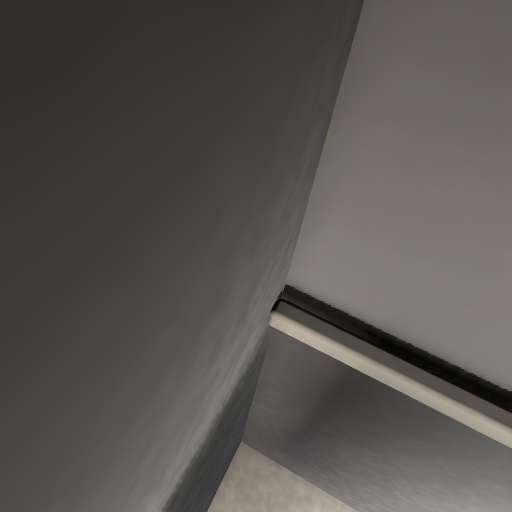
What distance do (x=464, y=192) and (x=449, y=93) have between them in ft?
0.34

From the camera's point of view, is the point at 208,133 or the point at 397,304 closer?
the point at 208,133

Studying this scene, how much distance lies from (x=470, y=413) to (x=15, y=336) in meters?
0.61

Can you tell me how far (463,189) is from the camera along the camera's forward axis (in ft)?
1.16

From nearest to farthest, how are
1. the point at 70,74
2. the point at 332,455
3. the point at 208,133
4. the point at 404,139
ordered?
the point at 70,74
the point at 208,133
the point at 404,139
the point at 332,455

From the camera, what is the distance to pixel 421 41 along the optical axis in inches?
11.11

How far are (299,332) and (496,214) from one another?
33.3 centimetres

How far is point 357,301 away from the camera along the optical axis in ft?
1.88

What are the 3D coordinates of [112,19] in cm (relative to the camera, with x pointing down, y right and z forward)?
(-5.2, -3.2, 7.9)

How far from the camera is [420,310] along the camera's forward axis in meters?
0.52

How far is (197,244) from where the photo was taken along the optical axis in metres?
0.18

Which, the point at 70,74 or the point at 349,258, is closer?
the point at 70,74

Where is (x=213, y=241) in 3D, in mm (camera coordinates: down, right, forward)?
(-8, -24, 200)

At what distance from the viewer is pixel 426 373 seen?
0.55 metres

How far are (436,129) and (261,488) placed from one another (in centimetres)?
225.7

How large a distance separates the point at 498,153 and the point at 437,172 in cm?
5.2

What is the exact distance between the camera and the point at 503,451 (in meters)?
0.71

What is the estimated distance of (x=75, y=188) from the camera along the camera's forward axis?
0.09 m

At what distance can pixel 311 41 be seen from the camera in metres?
0.21

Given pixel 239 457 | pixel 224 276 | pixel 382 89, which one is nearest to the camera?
pixel 224 276

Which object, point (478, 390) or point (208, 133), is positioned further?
point (478, 390)

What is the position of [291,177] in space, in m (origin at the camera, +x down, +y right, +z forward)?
(-0.069, 0.031, 0.313)

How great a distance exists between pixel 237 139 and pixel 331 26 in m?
0.12
